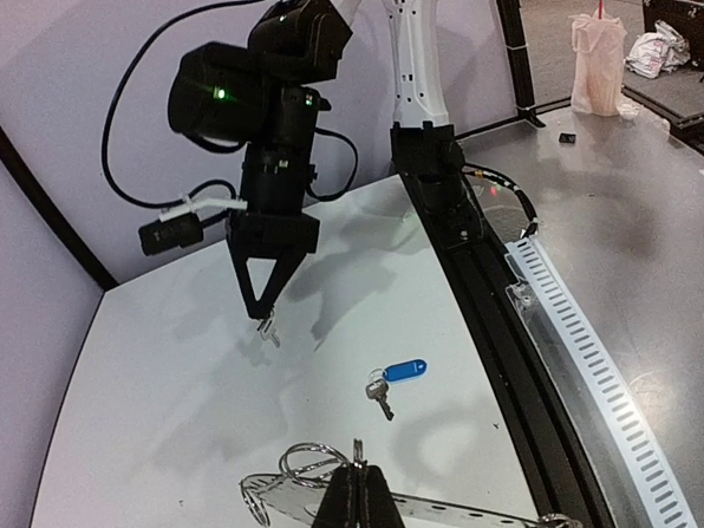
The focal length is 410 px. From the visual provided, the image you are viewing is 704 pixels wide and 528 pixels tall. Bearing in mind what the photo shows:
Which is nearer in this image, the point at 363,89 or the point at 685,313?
the point at 685,313

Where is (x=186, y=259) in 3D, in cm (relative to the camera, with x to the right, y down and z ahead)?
(-33.8, -1.0, 78.2)

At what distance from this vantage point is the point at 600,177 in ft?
1.745

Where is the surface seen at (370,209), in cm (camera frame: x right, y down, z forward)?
(3.1, -9.1, 67.9)

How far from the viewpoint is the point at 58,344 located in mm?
660

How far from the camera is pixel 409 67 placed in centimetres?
46.7

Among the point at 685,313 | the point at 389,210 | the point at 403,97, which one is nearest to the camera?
the point at 685,313

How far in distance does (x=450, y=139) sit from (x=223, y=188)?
463 mm

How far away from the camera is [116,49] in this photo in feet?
1.827

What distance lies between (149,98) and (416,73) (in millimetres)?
477

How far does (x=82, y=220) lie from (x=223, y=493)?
26.97 inches

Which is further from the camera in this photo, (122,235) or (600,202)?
(122,235)

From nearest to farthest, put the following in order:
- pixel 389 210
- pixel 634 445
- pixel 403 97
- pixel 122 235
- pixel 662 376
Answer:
1. pixel 634 445
2. pixel 662 376
3. pixel 403 97
4. pixel 389 210
5. pixel 122 235

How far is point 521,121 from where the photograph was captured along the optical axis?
28.46 inches

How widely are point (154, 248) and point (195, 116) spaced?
0.116 metres

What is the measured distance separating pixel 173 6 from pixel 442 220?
561mm

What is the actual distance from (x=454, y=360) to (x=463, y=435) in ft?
0.288

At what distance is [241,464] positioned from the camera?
0.404 m

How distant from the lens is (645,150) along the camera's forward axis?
539 mm

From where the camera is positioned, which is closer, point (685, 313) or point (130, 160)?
point (685, 313)

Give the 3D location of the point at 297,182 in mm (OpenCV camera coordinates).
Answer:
(-45, -67, 326)

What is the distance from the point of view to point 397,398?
40.8 cm

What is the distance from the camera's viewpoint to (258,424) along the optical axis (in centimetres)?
43.9
